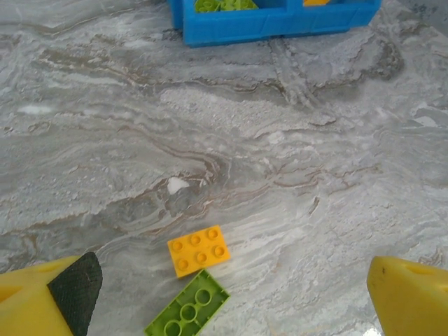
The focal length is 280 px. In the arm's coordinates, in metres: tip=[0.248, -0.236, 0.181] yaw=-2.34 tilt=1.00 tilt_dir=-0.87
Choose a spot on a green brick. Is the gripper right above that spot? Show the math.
Green brick: pixel (201, 299)
Spot straight below the gripper: (201, 307)
Offset right in the picture: about -0.001 m
Offset up in the picture: about 0.006 m
Picture right, in the arm's axes = (cos(yaw), sin(yaw)) = (cos(-2.34), sin(-2.34)) = (-0.696, -0.718)
Picture up, in the arm's axes = (-sin(yaw), cos(yaw)) = (0.718, -0.696)
Move = offset right * picture right + offset up * picture up = -0.001 * (-0.696, -0.718) + 0.006 * (0.718, -0.696) = (0.005, -0.003) m
Target = tip + move = (0.248, -0.236) + (0.005, -0.003) = (0.253, -0.239) m
Length of the move = sqrt(0.005^2 + (-0.003)^2) = 0.006 m
Lined up (within 0.02 m)? 0.006 < 0.02, so yes
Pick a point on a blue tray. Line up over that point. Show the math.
Blue tray: pixel (278, 17)
Spot straight below the gripper: (201, 307)
Offset right in the picture: about 0.081 m
Offset up in the picture: about 0.348 m
Picture right, in the arm's axes = (cos(yaw), sin(yaw)) = (cos(-2.34), sin(-2.34)) = (-0.696, -0.718)
Picture up, in the arm's axes = (-sin(yaw), cos(yaw)) = (0.718, -0.696)
Move = offset right * picture right + offset up * picture up = 0.081 * (-0.696, -0.718) + 0.348 * (0.718, -0.696) = (0.193, -0.300) m
Target = tip + move = (0.248, -0.236) + (0.193, -0.300) = (0.441, -0.536) m
Length of the move = sqrt(0.193^2 + (-0.300)^2) = 0.357 m
Lined up before moving (within 0.02 m)? 0.357 >= 0.02, so no
